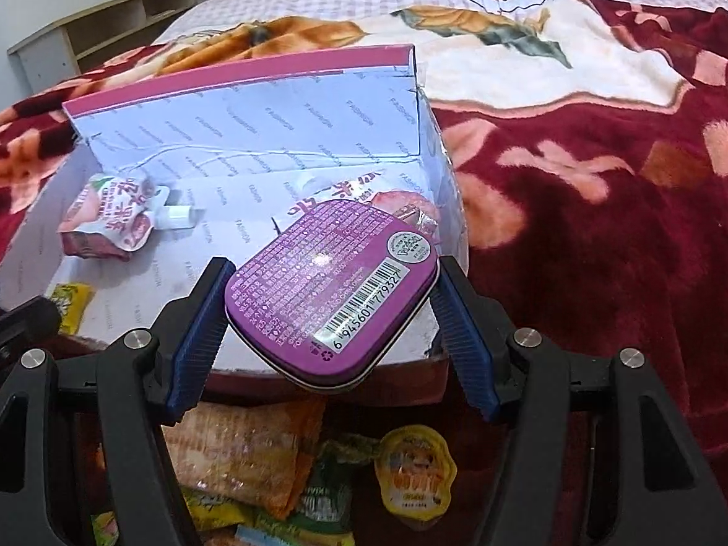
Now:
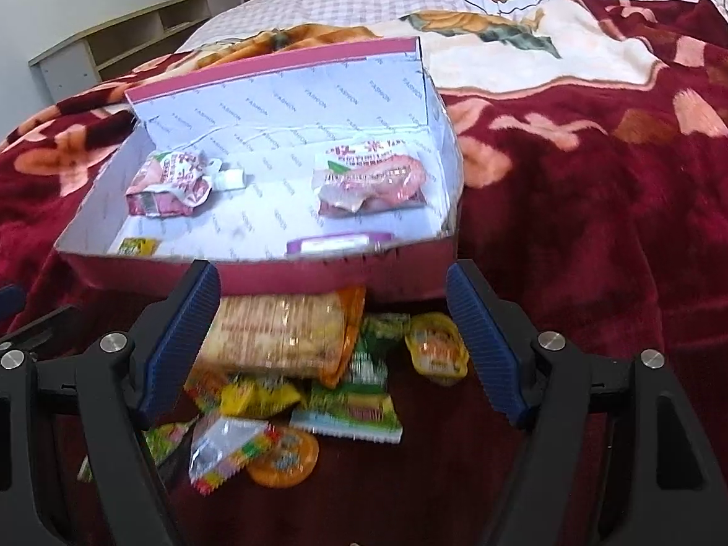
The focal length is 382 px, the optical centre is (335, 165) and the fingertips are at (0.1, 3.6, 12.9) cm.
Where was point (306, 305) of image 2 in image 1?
[246, 423]
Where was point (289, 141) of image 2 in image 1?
[249, 168]
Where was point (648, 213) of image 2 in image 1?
[684, 286]
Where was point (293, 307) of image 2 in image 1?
[230, 425]
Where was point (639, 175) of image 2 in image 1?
[674, 233]
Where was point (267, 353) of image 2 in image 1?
[200, 474]
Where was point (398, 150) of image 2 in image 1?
[382, 186]
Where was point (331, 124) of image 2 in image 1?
[300, 150]
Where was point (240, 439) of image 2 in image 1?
out of view
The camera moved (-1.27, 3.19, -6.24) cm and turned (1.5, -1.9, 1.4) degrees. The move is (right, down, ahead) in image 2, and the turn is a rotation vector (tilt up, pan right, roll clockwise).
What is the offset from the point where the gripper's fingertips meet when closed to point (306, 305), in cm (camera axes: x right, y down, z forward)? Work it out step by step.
Same point in image 1: (246, 423)
Lens distortion: too large to triangulate
Estimated depth ~ 18.0 cm
Right of the camera ~ -1.5 cm
Down from the camera ~ 7.0 cm
From the fingertips = (right, down, depth) - fingertips = (-1.5, 7.0, 18.0) - (0.1, 3.6, 12.9) = (-1.6, 3.4, 5.1) cm
Would closing now pinch that exact spot? no
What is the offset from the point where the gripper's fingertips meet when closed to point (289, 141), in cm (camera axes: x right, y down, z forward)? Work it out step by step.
Same point in image 1: (249, 168)
Lens distortion: small
Corrected for the turn = (249, 168) rotated by (-1.5, 1.9, -1.4) degrees = (262, 180)
Shift in y = 180 - 141 = 39 px
Pixels from centre = 180 - 165 = 15 px
Depth = (focal length * move down - pixels from centre * move ahead) / shift = (382 * 3.19 - 15 * (-6.24)) / 39 = (1218.58 - (-93.6)) / 39 = 1312.18 / 39 = 33.6 cm
Right of the camera = (x - centre x) * depth / focal length = (289 - 335) * 33.6 / 382 = -4.0 cm
Down from the camera = (y - centre y) * depth / focal length = (141 - 165) * 33.6 / 382 = -2.1 cm
From the fingertips = (right, down, depth) - fingertips = (-4.0, -2.1, 33.6) - (0.1, 3.6, 12.9) = (-4.1, -5.7, 20.7) cm
Would closing now pinch that exact spot? no
